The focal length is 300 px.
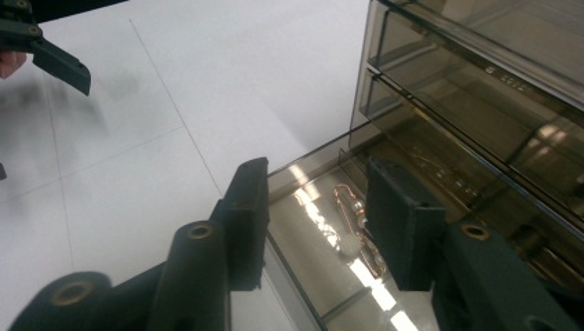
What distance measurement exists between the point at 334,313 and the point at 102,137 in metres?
0.206

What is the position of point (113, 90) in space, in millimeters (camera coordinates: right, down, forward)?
(-154, -65, 259)

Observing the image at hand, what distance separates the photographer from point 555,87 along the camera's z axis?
0.282ft

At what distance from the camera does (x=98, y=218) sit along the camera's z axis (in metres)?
0.186

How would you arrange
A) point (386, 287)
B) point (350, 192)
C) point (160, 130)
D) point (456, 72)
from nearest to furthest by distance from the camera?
point (456, 72)
point (386, 287)
point (350, 192)
point (160, 130)

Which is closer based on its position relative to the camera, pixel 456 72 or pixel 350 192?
pixel 456 72

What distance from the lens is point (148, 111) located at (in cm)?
24.1

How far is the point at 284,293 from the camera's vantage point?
15.4 centimetres

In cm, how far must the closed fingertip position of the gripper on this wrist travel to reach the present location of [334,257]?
6.9

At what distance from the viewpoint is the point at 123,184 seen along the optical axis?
200 mm

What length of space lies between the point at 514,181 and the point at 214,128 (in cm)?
18.5

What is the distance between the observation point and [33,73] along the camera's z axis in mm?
277

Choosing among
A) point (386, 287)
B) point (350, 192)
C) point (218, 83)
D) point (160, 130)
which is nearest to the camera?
point (386, 287)

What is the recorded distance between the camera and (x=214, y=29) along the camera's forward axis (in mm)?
308

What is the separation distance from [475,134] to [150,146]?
203mm

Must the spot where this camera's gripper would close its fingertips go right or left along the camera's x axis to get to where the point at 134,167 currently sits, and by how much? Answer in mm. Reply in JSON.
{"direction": "left", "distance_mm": 119}

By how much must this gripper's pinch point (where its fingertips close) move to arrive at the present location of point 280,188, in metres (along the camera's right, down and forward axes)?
(-0.016, 0.008, 0.076)

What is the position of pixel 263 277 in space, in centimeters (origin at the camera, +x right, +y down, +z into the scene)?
(-1.5, 6.0, 16.0)

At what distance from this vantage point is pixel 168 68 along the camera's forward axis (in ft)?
0.897

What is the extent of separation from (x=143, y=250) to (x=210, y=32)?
0.227 m

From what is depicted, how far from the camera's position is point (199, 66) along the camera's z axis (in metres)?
0.272

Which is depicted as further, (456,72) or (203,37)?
(203,37)

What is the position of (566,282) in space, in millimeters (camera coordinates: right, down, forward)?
(96, 41, 104)

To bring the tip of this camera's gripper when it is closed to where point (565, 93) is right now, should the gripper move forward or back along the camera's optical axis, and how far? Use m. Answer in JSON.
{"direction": "back", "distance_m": 0.028}

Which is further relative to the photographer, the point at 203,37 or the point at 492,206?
the point at 203,37

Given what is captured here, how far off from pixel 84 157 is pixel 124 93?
6.9 cm

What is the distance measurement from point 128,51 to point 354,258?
0.931 ft
